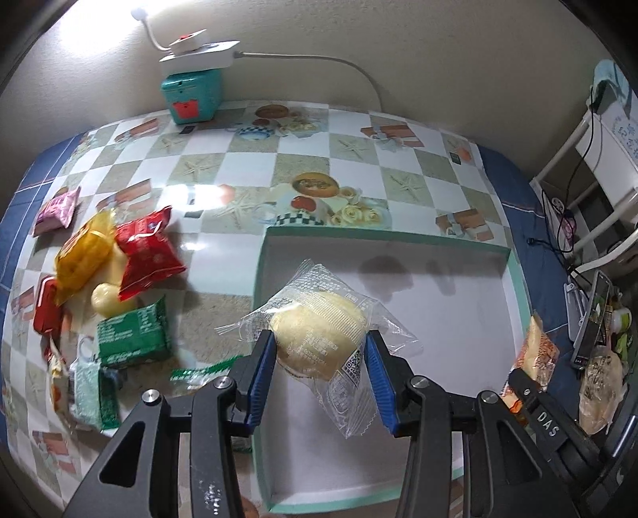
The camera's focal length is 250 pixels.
Between the point at (x=447, y=112) and the point at (x=205, y=286), the one that comes first in depth is the point at (x=205, y=286).
Along the camera's viewing axis, the point at (x=227, y=127) is 29.0 cm out.
With the point at (x=143, y=257) set to zero depth, the point at (x=463, y=334) sits at 4.6 cm.
Looking through the camera, the point at (x=353, y=177) is about 27.2 cm away.
The camera depth at the point at (x=510, y=364) is 20.4 cm.
